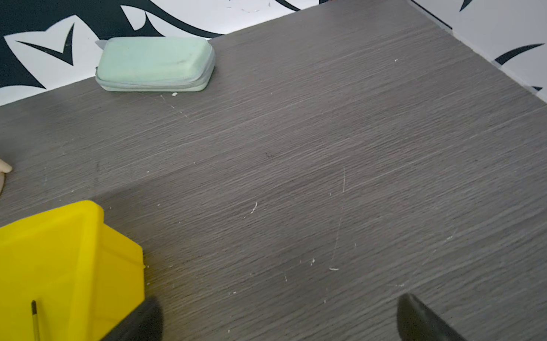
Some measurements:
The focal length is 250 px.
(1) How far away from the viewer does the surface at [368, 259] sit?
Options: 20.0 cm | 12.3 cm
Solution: 20.0 cm
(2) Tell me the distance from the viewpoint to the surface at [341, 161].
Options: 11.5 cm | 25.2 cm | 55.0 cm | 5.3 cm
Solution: 25.2 cm
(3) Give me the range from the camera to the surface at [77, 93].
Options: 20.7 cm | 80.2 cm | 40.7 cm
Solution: 40.7 cm
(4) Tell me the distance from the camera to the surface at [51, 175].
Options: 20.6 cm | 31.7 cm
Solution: 31.7 cm
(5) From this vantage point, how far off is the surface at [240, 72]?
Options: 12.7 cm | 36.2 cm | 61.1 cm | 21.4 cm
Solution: 36.2 cm
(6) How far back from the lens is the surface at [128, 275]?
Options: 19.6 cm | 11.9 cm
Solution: 19.6 cm
